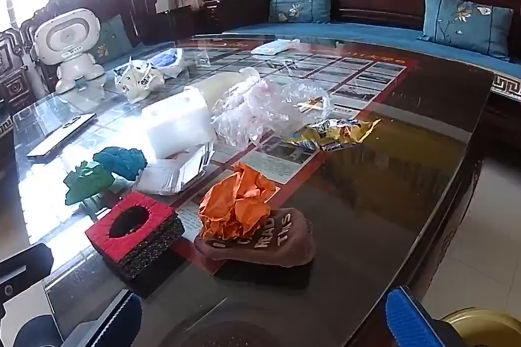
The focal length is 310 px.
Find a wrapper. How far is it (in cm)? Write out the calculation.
Position in the image: (329, 135)
Edges: (331, 118), (331, 150)
Size in pixels = 150 - 118 = 32 px
Actual size ≈ 3.4 cm
Depth = focal length · actual size / size in pixels = 310 · 3.4 / 32 = 32.9 cm
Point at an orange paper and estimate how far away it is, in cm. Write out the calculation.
Position in the image: (232, 211)
Edges: (215, 236), (259, 172)
Size in pixels = √((259 - 215)² + (236 - 172)²) = 78 px
Actual size ≈ 6.2 cm
Depth = focal length · actual size / size in pixels = 310 · 6.2 / 78 = 24.6 cm
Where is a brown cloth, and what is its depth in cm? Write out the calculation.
Position in the image: (284, 240)
Edges: (209, 258), (310, 231)
Size in pixels = √((310 - 209)² + (258 - 231)²) = 105 px
Actual size ≈ 7.5 cm
Depth = focal length · actual size / size in pixels = 310 · 7.5 / 105 = 22.1 cm
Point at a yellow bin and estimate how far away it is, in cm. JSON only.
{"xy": [497, 330], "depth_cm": 37.3}
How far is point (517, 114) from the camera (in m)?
0.818
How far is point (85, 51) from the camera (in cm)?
91.4
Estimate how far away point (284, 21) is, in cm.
182.8
